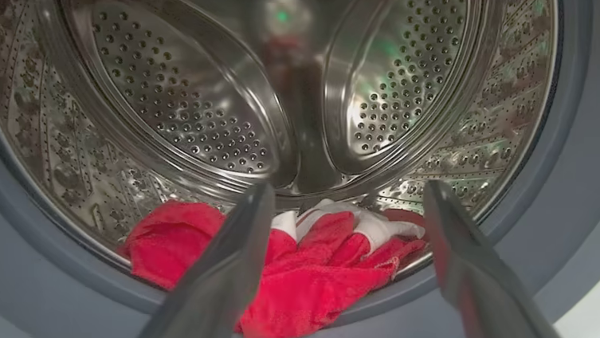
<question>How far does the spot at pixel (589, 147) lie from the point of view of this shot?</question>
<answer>16.5 centimeters</answer>
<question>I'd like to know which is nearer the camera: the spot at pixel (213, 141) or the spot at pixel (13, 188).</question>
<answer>the spot at pixel (13, 188)</answer>
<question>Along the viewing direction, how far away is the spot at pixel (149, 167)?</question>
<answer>51.7 centimeters</answer>
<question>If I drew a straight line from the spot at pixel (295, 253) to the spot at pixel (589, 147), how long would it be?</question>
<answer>18.2 centimeters</answer>
